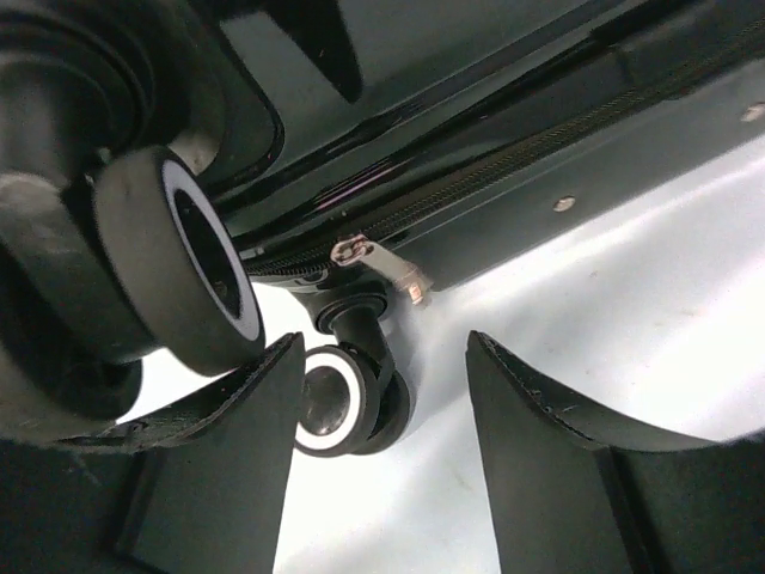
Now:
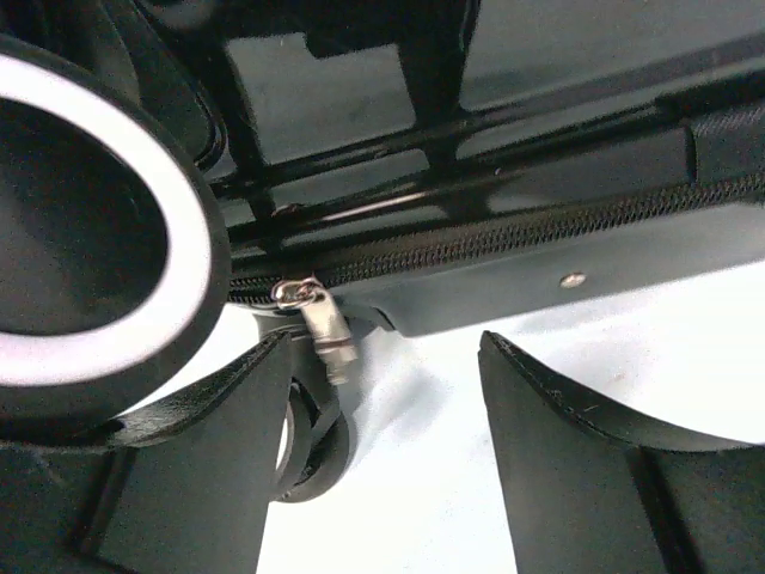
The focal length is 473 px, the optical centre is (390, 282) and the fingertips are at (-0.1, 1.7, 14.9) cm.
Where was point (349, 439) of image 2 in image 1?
[408, 391]
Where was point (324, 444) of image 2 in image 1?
[387, 396]
